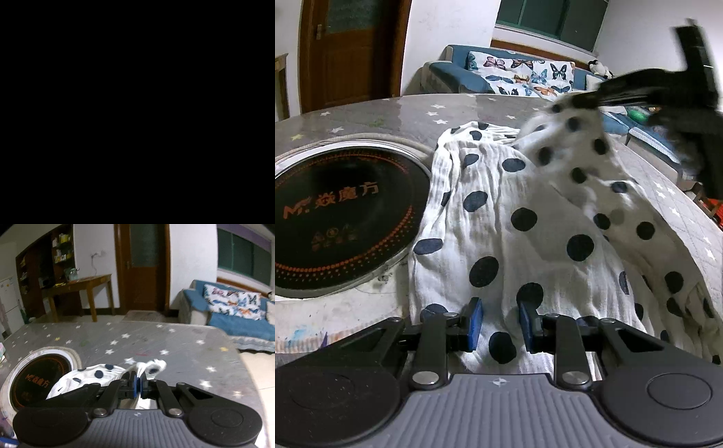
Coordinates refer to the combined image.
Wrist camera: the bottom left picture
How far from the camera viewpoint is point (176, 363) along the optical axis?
291 millimetres

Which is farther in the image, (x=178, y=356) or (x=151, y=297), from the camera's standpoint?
(x=151, y=297)

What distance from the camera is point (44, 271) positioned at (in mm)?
2291

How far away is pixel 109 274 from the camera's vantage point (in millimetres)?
1722

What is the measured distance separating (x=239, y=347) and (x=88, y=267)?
2438 millimetres

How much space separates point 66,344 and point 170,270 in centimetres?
171.4

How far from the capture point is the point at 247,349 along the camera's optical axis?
44.09 inches

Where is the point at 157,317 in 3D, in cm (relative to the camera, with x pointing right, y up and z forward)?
(30.7, 40.4, 196.5)

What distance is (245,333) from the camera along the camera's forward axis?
1018mm

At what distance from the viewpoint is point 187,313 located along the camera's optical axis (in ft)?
3.930

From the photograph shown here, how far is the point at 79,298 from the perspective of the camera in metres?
2.074

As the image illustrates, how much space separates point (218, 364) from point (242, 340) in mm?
1234

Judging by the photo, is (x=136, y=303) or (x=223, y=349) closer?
(x=223, y=349)

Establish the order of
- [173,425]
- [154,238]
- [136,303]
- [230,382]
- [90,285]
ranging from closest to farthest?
[173,425] < [230,382] < [90,285] < [154,238] < [136,303]

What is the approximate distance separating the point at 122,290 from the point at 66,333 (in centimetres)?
166.8

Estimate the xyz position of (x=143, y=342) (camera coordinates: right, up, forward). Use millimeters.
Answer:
(18, -1, 365)

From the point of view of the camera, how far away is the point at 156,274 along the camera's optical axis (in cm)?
182.2
